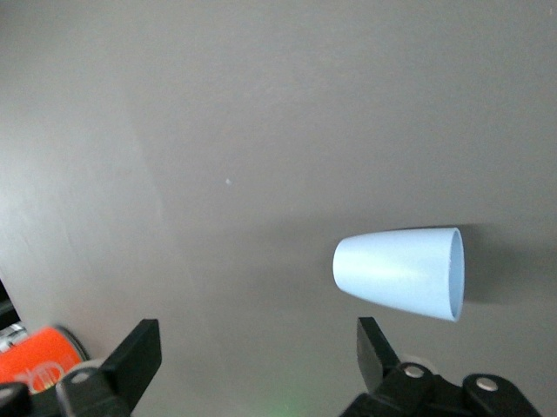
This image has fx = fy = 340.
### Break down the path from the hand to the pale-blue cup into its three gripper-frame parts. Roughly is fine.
right: 11 cm, up: 0 cm, forward: 11 cm

